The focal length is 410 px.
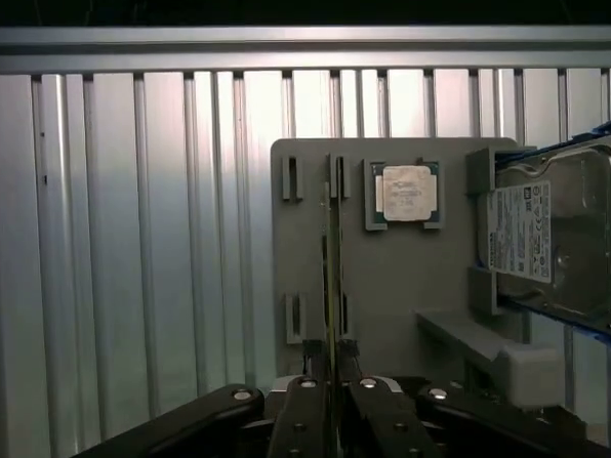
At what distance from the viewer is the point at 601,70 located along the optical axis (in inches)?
13.74

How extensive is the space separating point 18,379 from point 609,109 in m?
0.545

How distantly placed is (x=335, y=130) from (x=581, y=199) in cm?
18.5

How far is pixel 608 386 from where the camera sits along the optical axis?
0.351 meters

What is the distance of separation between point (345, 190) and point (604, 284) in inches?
6.62

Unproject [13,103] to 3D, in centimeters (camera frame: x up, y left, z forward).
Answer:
(10.0, 23.2, 32.0)

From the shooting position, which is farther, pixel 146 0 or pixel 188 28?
pixel 146 0

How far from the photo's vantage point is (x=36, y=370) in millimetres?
320

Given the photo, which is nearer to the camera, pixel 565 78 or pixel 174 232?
pixel 174 232

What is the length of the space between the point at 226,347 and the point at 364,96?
23.6 centimetres

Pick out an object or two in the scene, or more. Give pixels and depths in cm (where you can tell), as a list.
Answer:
- silver hard drive (557, 236): 23.1 cm
- ram (331, 256)
- small square silver processor chip (405, 194): 31.5 cm
- holder (393, 287): 32.8 cm

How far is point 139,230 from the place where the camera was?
12.78 inches

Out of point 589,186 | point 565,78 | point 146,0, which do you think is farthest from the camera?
point 146,0

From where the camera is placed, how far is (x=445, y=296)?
0.331 metres

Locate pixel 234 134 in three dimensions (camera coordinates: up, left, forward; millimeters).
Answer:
(77, 58, 329)

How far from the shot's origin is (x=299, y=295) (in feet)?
1.056

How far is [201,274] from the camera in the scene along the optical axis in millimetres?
327

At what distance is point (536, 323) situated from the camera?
1.137ft
